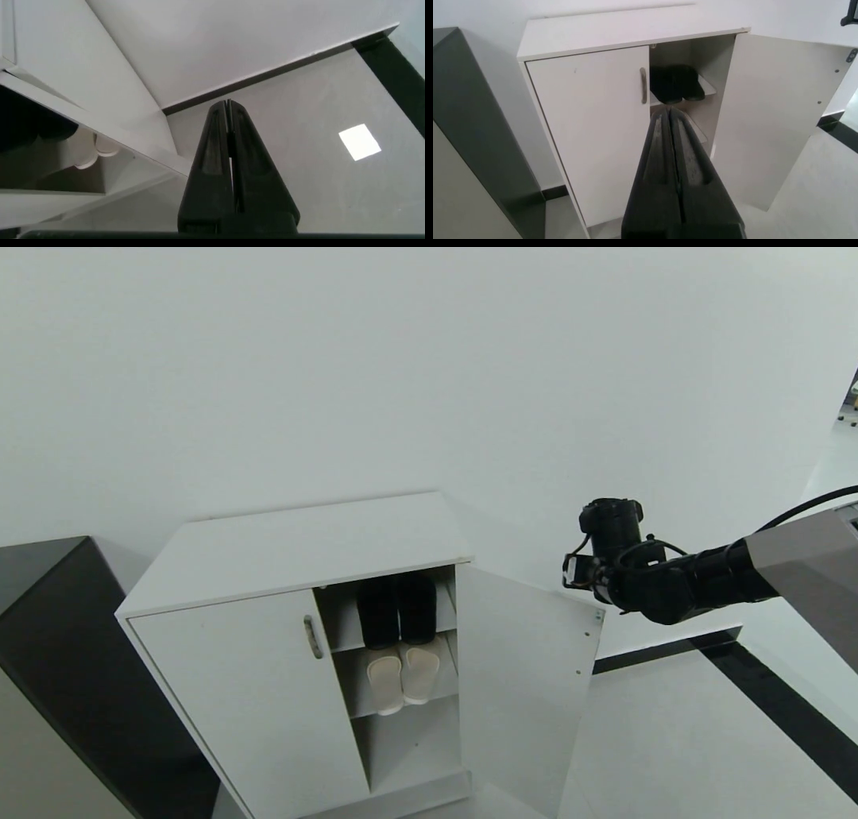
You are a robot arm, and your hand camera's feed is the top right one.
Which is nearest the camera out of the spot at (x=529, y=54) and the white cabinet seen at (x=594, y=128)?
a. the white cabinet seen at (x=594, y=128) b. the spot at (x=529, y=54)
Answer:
b.
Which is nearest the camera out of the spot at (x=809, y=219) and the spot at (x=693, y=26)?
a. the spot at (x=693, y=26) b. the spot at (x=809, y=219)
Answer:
a.
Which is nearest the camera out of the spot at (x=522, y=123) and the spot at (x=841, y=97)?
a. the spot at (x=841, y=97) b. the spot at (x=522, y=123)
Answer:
b.
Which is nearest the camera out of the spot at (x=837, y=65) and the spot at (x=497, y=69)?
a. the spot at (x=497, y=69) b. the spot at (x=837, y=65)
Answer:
b.
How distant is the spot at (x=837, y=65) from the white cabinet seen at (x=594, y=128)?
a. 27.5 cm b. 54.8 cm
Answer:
b.
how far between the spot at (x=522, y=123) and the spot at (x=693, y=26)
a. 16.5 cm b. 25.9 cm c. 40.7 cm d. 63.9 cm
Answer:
d.
